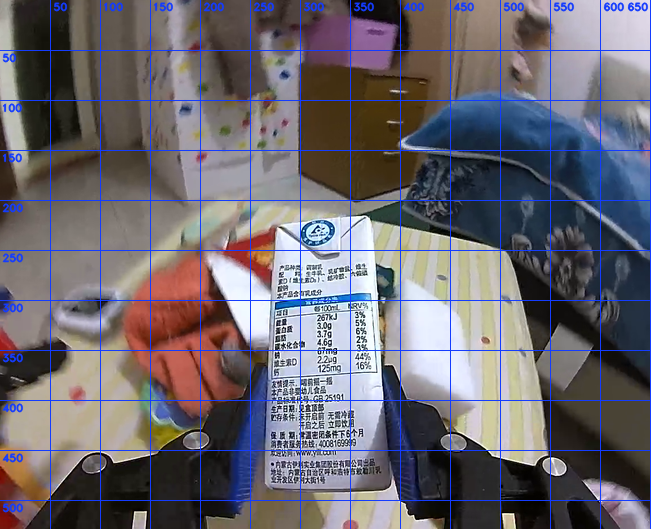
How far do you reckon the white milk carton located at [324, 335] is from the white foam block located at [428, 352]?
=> 13.3 centimeters.
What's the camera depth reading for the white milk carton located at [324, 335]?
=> 11.6 centimeters.
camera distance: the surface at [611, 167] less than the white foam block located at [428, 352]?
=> No.
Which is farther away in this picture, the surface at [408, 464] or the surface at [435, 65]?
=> The surface at [435, 65].
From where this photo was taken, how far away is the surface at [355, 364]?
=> 10.9 centimeters.
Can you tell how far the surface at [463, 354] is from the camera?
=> 25.0 centimeters.
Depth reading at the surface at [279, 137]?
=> 161.9 centimeters.
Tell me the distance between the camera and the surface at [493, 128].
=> 45.3 centimeters.
